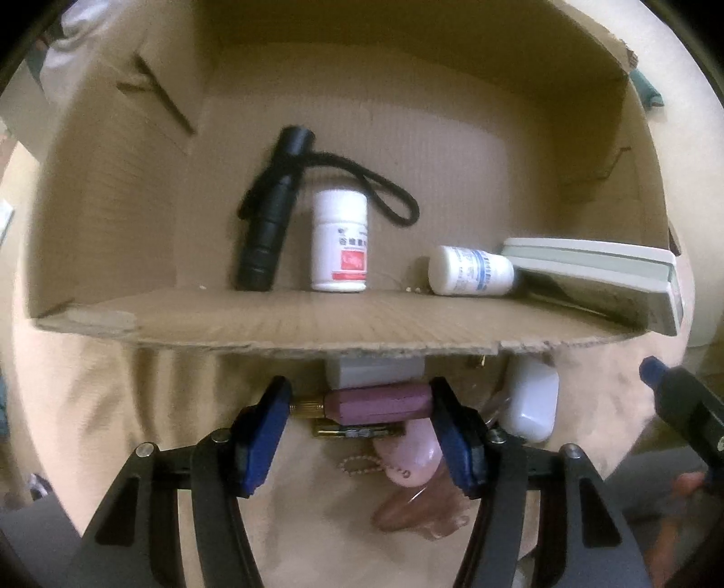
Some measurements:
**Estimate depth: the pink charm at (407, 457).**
12.0 centimeters.

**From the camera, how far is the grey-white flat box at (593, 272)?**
9.2 centimeters.

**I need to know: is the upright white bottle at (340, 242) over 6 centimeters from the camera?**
Yes.

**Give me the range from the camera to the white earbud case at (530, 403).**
13.3 centimeters.

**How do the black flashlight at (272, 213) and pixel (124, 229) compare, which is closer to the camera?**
Pixel (124, 229).

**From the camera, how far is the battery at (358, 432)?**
12.1 centimeters.

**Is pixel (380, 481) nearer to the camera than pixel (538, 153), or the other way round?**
Pixel (380, 481).

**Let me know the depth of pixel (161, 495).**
5.0 centimeters.

